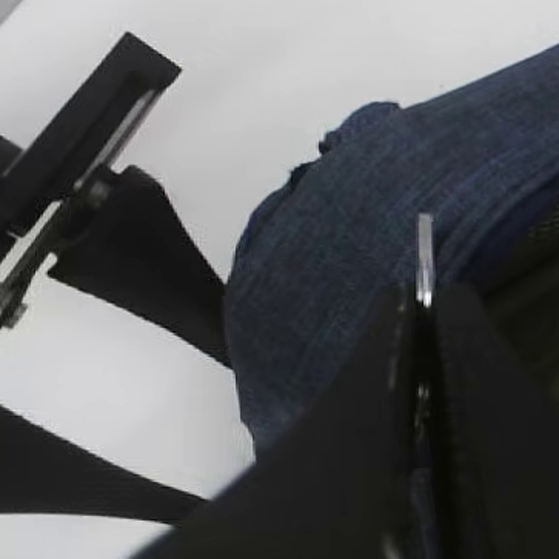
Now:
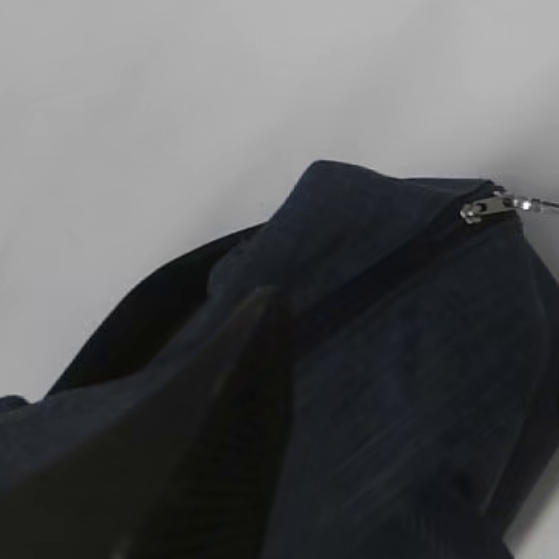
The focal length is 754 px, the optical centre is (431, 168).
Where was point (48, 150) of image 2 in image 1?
[156, 117]
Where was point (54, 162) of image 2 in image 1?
[161, 130]
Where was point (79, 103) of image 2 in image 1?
[202, 78]
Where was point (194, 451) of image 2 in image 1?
on the gripper
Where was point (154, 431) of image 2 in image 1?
on the gripper
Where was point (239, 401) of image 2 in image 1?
on the gripper
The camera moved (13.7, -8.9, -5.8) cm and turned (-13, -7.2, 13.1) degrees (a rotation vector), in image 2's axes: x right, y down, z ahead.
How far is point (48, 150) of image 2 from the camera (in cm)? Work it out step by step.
Match in image 1: (156, 117)
Lens distortion: small
With the camera's turn undone = (156, 117) rotated by (13, 7.2, -13.1) degrees = (228, 0)
Shift in x = 228 - 48 = 180 px
Pixels from centre = 228 - 431 = -203 px
Depth = (focal length * move right - pixels from centre * move ahead) / shift = (754 * 13.7 - (-203) * (-5.8)) / 180 = (10329.8 - 1177.4) / 180 = 9152.4 / 180 = 50.8 cm
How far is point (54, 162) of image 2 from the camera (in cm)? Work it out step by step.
Match in image 1: (161, 130)
Lens distortion: small
With the camera's turn undone = (161, 130) rotated by (13, 7.2, -13.1) degrees = (236, 12)
Shift in x = 236 - 54 = 182 px
Pixels from centre = 236 - 431 = -195 px
Depth = (focal length * move right - pixels from centre * move ahead) / shift = (754 * 13.7 - (-195) * (-5.8)) / 182 = (10329.8 - 1131) / 182 = 9198.8 / 182 = 50.5 cm
